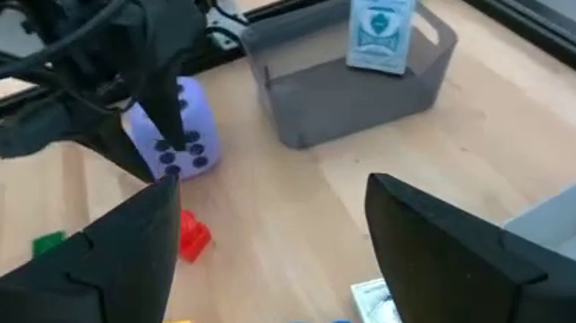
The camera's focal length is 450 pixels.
<question>Side offset from my fingertips to the purple white-dotted die located at <201, 119> (centimetres)?</question>
<answer>Estimate: 3.7cm to the left.</answer>
<question>If we only count the gripper's forward direction, how far is the purple white-dotted die located at <201, 119> from the fingertips (centimetres)?</question>
<answer>About 31.2cm along the axis.</answer>
